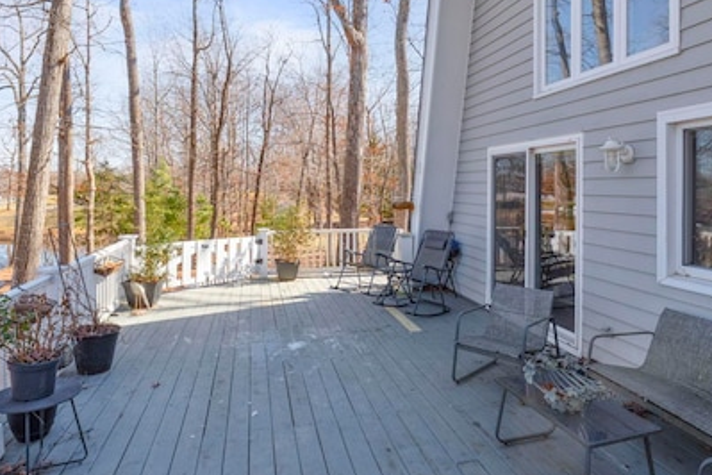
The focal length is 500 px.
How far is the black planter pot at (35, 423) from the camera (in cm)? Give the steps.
Endpoints: (6, 421), (56, 413)
True span ≈ 29.3 cm
Apparent span = √((56 - 6)² + (421 - 413)²) = 51 px
Depth = focal length · true span / apparent span = 500 · 29.3 / 51 = 287.3 cm
